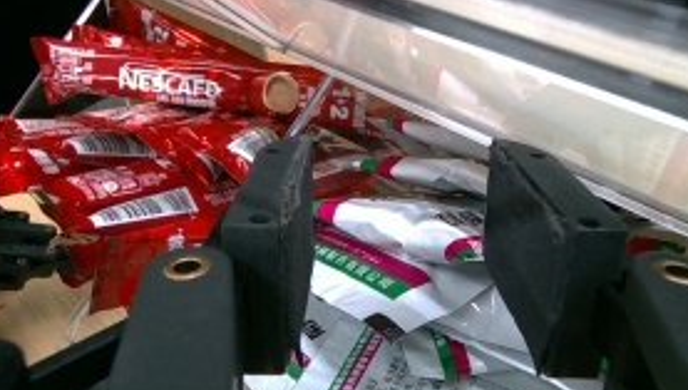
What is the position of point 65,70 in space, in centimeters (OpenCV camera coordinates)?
(-10.6, -4.7, 20.5)

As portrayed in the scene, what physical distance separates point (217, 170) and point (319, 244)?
0.132 ft

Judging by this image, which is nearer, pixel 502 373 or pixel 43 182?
pixel 502 373

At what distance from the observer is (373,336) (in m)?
0.160

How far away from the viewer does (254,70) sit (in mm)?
204

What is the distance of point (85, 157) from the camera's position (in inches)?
7.14

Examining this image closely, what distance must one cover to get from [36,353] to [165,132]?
312 mm

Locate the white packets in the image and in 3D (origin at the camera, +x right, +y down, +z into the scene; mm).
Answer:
(416, 363), at (19, 44, 144)

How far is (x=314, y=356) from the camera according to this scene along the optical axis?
0.501 ft

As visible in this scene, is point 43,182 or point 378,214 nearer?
point 378,214

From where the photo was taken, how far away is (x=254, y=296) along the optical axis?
0.077 m

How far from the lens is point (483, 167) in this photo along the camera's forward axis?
15.3 cm

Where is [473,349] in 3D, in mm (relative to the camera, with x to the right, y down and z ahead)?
(34, 41, 144)

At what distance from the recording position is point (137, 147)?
0.640 feet

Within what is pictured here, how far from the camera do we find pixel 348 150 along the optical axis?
0.679 ft

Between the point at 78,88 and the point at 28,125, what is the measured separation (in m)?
0.023

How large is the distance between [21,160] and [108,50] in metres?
0.052
